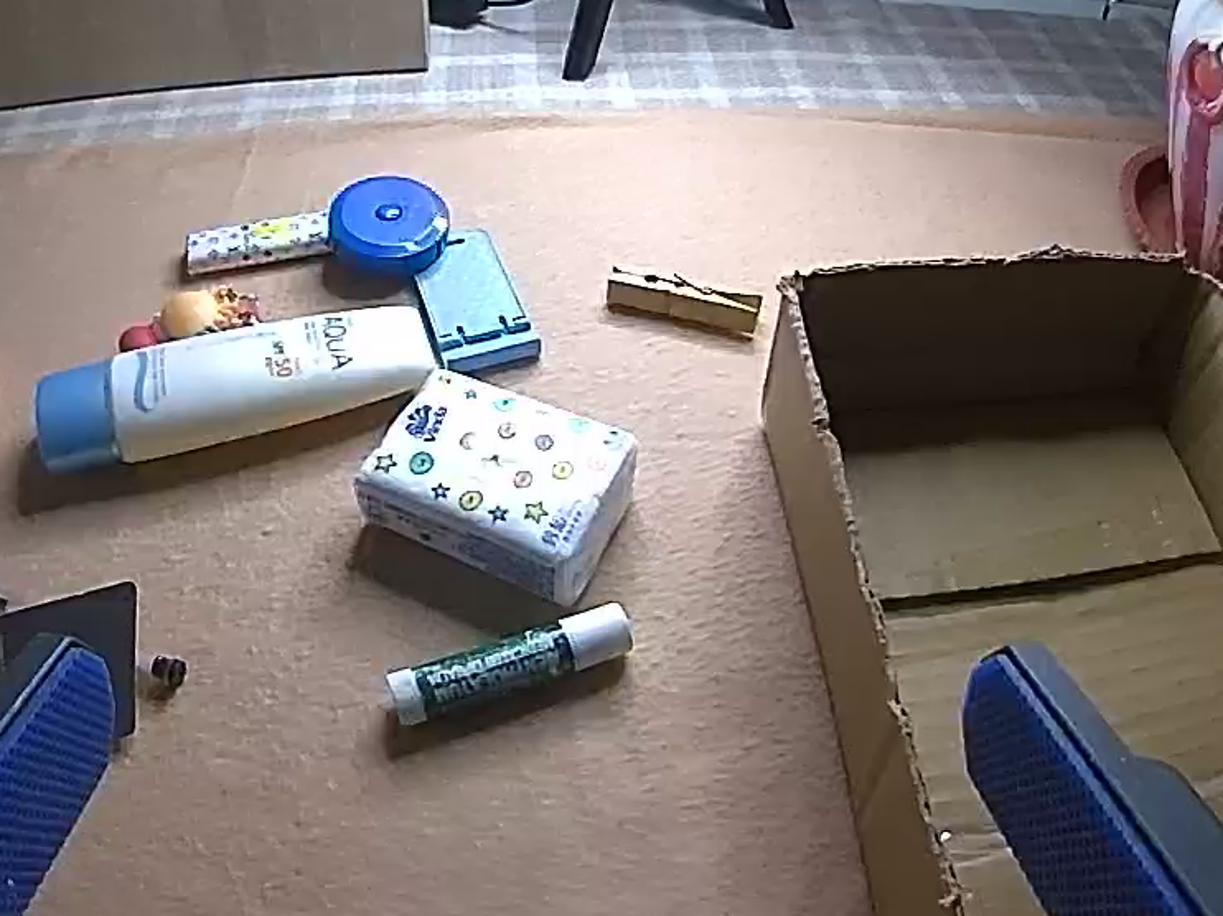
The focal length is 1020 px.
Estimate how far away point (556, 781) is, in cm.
26.6
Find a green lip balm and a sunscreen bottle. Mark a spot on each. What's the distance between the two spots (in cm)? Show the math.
Green lip balm: pixel (510, 664), depth ≈ 27.7 cm
Sunscreen bottle: pixel (234, 384), depth ≈ 34.1 cm
Offset in the image plane ≈ 12.3 cm
Depth offset = 34.1 - 27.7 = 6.4 cm
Straight-line distance = sqrt(offset in the image plane^2 + depth offset^2) = sqrt(12.3^2 + 6.4^2) = 13.9 cm
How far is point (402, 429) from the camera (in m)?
0.322
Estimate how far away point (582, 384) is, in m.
0.373
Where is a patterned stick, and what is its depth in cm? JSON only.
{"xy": [254, 244], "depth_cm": 42.1}
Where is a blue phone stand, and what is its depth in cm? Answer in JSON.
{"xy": [477, 299], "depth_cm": 39.9}
